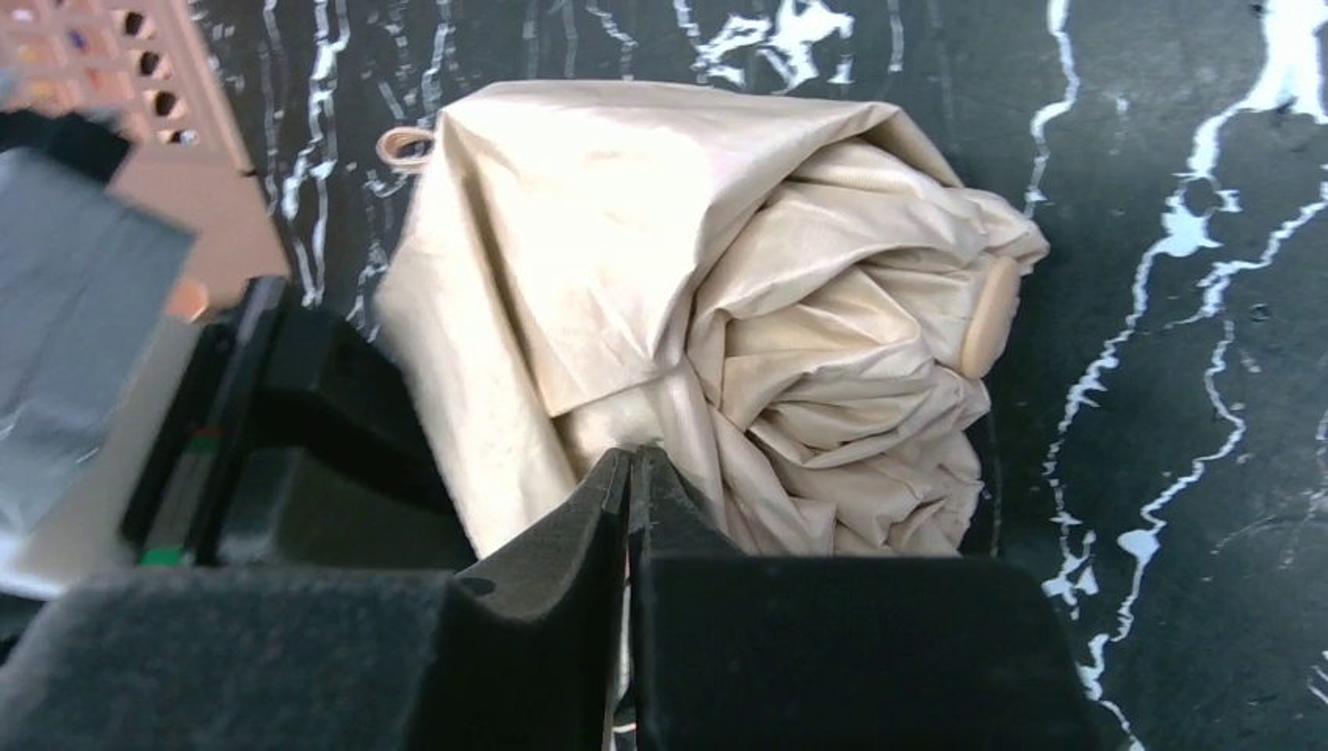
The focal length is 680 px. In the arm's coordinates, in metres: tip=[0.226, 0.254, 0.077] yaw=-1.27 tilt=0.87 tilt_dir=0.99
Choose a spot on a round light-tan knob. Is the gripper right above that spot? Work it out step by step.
Round light-tan knob: pixel (987, 312)
Going straight down, the gripper lands at: (767, 398)
Offset right in the picture ≈ 0.063 m
Offset up in the picture ≈ 0.035 m
Picture right, in the arm's axes = (cos(yaw), sin(yaw)) = (cos(-1.27), sin(-1.27)) = (0.296, -0.955)
Picture up, in the arm's axes = (-sin(yaw), cos(yaw)) = (0.955, 0.296)
Move = offset right · picture right + offset up · picture up = 0.063 · (0.296, -0.955) + 0.035 · (0.955, 0.296) = (0.052, -0.050) m
New position = tip + move = (0.226, 0.254) + (0.052, -0.050) = (0.278, 0.204) m
Length of the move = √(0.052² + (-0.050)²) = 0.072 m
Lined up (within 0.02 m)? 0.072 ≥ 0.02, so no
